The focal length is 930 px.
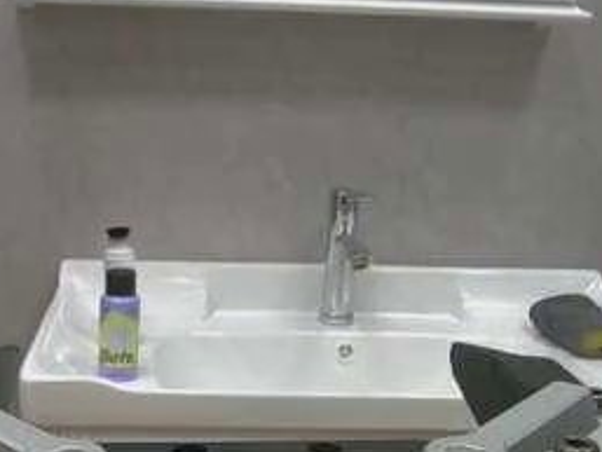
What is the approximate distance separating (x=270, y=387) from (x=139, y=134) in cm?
40.3

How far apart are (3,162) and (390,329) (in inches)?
23.68

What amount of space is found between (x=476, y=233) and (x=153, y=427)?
27.34 inches

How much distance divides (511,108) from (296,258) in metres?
0.394

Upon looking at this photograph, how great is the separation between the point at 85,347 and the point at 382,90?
58.2cm

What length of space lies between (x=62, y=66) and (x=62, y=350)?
0.465 m

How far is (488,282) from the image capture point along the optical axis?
1414mm

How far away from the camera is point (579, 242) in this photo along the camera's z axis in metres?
1.468

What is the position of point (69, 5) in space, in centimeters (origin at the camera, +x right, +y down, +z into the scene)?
(-33.4, -31.7, 128.1)

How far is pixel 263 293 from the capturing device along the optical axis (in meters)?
1.359

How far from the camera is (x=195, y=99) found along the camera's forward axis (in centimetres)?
133.2

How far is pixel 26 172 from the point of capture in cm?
130.4

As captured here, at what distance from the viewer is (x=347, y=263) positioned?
1.318m

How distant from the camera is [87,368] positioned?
3.265 feet

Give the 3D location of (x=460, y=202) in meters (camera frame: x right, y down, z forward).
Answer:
(0.235, -0.038, 1.425)

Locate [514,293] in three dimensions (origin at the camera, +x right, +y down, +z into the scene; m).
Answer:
(0.309, 0.097, 1.416)

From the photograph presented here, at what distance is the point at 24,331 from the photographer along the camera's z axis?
1.337 m

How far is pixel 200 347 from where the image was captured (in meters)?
1.249
